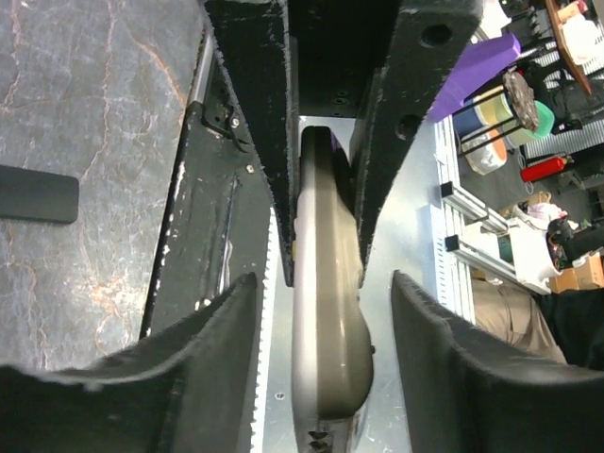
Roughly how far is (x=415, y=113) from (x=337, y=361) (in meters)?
0.08

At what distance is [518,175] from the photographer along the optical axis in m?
3.69

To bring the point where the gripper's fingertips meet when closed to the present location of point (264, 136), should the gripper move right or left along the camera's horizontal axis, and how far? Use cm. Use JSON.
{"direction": "left", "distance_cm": 2.0}

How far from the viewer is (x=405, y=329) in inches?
4.14

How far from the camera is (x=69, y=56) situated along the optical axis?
0.37 metres

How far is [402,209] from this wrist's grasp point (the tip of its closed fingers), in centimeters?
55.4

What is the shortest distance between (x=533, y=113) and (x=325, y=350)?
246.5 centimetres

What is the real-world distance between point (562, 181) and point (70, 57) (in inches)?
181.99

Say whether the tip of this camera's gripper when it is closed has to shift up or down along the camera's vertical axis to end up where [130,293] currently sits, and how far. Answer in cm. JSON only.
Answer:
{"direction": "down", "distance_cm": 3.7}

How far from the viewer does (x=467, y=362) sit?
0.219 ft

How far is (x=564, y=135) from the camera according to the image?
12.370ft

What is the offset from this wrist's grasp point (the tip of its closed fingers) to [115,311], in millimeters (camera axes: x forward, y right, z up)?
(192, -159, -50)

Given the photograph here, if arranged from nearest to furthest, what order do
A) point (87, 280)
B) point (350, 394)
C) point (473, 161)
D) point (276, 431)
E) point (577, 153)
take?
point (350, 394), point (87, 280), point (276, 431), point (473, 161), point (577, 153)

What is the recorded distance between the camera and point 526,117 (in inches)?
79.52

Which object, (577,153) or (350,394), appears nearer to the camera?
(350,394)

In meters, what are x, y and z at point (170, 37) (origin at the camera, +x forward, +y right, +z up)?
(0.455, -0.144, 0.208)

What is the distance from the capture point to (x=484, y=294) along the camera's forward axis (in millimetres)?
950

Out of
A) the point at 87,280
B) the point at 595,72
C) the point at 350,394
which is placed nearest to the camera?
the point at 350,394

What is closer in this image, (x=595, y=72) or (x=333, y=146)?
(x=333, y=146)

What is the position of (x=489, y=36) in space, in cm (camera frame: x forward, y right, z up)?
(120.3, 57.6, 58.5)

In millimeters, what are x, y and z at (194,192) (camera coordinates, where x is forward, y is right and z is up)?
(420, -108, 35)

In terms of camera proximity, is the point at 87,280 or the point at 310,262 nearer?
the point at 310,262

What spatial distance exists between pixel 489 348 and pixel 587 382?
42 millimetres

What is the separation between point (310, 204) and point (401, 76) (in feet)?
0.17

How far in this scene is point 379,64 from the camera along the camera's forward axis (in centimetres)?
11.4

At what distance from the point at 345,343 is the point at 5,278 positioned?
296 millimetres

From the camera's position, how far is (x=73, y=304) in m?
0.32
